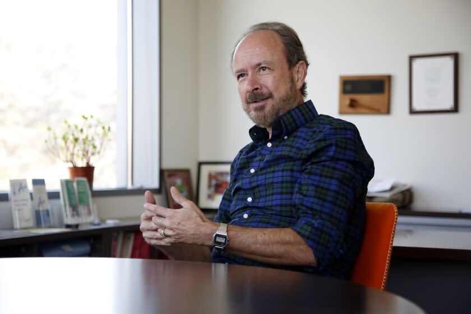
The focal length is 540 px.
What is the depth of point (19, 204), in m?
2.82
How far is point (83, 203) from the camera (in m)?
3.14
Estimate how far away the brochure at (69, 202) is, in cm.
304.3
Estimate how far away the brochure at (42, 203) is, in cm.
293.4
